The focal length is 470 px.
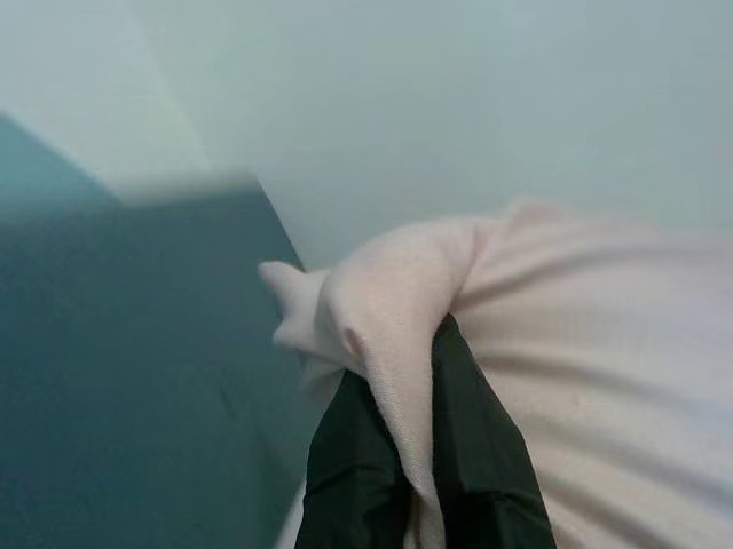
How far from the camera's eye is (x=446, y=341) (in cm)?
7.6

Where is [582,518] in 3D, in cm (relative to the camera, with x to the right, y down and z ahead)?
(3.6, 4.0, 7.8)

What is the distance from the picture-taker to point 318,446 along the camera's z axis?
0.06m

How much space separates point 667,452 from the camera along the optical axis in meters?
0.09

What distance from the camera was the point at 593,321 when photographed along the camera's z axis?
110 mm

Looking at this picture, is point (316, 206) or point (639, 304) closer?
point (639, 304)

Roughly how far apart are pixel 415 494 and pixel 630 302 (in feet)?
0.26

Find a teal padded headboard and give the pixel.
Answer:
(116, 400)

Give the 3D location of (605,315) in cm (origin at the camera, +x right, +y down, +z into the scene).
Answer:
(5.7, 0.9, 11.2)

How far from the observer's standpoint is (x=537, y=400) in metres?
0.09

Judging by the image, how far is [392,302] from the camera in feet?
0.25

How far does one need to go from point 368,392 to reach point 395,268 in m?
0.03

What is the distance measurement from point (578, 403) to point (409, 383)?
0.137ft

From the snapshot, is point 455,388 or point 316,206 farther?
point 316,206

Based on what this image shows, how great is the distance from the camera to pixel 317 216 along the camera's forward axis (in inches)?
34.11

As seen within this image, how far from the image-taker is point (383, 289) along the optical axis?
79mm

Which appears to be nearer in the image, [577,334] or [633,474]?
[633,474]
